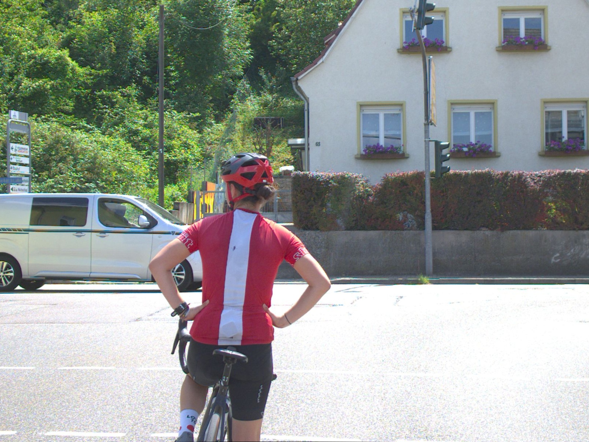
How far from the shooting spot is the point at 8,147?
114ft

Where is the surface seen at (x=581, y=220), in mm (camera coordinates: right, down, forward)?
(6823, -1, 30135)

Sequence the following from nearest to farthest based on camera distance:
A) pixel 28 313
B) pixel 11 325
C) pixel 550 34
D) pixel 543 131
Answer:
pixel 11 325 → pixel 28 313 → pixel 543 131 → pixel 550 34

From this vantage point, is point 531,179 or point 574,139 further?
point 574,139

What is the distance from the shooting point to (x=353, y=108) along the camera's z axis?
35.8m

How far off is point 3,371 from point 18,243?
12.5 meters

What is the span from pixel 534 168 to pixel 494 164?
111cm

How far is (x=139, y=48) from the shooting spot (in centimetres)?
5466

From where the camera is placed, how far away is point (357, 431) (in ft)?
27.7

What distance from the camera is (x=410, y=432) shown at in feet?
27.7

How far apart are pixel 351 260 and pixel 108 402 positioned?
21.1 meters

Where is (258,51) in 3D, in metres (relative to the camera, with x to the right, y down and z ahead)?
(-1.64, -7.59, 56.97)

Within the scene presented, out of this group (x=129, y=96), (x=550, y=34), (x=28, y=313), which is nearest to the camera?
(x=28, y=313)

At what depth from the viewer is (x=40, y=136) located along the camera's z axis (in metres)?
36.2

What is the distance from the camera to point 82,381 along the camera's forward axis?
10.8 m

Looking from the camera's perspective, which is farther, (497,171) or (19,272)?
(497,171)

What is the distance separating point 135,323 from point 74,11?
4804 centimetres

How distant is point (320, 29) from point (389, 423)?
52766 millimetres

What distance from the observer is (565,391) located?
10436 millimetres

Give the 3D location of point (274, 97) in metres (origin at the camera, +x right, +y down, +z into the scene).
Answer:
(-1.00, -6.02, 61.74)

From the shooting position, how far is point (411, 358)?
486 inches

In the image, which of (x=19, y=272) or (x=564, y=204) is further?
(x=564, y=204)

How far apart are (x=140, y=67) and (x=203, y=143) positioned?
21.3 ft
